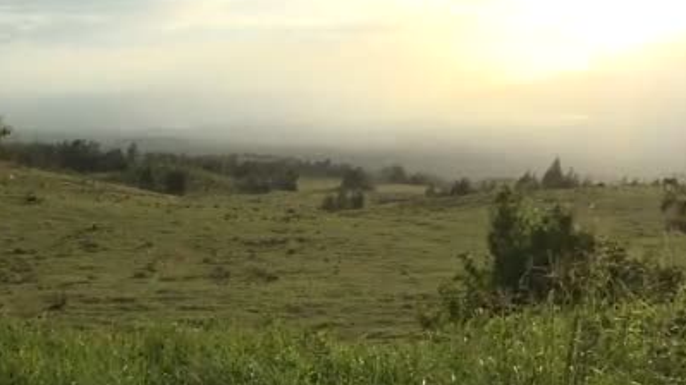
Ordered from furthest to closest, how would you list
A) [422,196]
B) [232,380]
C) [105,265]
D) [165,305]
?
[422,196] > [105,265] > [165,305] > [232,380]

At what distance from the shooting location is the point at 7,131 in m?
11.9

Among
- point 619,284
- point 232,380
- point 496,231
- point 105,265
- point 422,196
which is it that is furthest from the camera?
point 422,196

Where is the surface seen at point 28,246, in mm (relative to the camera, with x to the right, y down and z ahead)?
(-8553, 1474, 28211)

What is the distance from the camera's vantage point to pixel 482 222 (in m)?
33.6

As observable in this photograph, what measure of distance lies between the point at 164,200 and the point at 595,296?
3443 cm

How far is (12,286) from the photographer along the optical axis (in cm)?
2293

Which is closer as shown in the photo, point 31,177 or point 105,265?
point 105,265

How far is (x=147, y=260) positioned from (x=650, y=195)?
18984mm

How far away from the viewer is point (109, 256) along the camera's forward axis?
27428mm

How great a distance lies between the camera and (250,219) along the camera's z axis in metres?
34.0

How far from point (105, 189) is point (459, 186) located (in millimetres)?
15078

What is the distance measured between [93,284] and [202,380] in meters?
19.3

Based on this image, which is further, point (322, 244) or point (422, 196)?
point (422, 196)

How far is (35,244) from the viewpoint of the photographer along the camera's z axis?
1126 inches

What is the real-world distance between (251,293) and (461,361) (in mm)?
16595

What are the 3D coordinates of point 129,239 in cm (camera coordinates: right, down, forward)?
(-616, 137, 3000)

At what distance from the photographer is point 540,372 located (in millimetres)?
4603

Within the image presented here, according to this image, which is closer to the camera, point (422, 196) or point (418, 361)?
point (418, 361)

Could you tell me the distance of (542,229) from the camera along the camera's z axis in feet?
49.5

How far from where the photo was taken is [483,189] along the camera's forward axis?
42.7m

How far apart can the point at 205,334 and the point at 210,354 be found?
969 millimetres

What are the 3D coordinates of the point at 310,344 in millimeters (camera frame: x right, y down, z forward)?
(-180, 837, 5694)
